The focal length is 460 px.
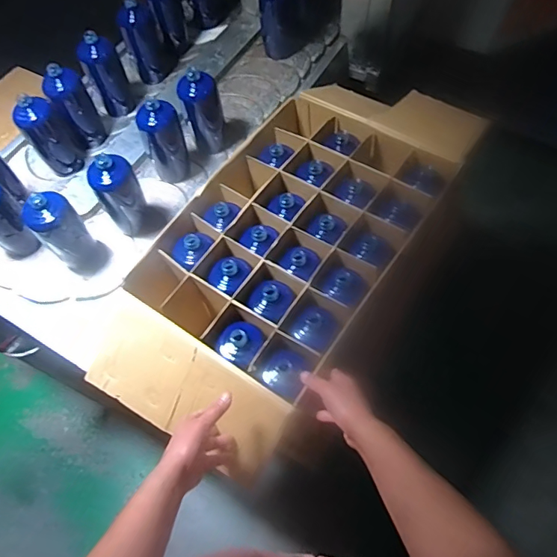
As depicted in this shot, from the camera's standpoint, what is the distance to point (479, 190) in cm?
198.7

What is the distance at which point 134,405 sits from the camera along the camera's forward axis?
771 mm

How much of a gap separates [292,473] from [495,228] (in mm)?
1348

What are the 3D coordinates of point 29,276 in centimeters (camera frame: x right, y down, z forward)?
(-49.8, -0.4, 91.3)

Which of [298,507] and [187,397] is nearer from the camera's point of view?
[187,397]

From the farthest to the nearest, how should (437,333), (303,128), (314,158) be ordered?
(437,333)
(303,128)
(314,158)

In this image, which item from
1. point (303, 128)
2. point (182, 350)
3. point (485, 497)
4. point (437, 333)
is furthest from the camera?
point (437, 333)

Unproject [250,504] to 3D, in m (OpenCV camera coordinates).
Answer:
(-0.079, 0.629, 1.272)

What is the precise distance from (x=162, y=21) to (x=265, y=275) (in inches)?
30.04

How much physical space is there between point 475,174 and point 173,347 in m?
1.688

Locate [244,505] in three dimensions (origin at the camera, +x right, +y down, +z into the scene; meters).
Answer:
(-0.094, 0.633, 1.274)

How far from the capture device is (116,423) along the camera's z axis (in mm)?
1396

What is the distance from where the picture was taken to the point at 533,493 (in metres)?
1.451

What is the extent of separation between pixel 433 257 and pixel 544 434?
86.1cm

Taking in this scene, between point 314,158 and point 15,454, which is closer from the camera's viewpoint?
point 314,158

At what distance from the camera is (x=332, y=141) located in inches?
36.56

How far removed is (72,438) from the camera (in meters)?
1.407

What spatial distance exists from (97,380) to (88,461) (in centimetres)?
76.1

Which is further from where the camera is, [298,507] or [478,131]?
[298,507]

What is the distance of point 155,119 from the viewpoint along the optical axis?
892 millimetres

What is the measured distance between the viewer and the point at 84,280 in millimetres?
895

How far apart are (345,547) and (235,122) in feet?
3.567

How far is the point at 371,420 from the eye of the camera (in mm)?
547
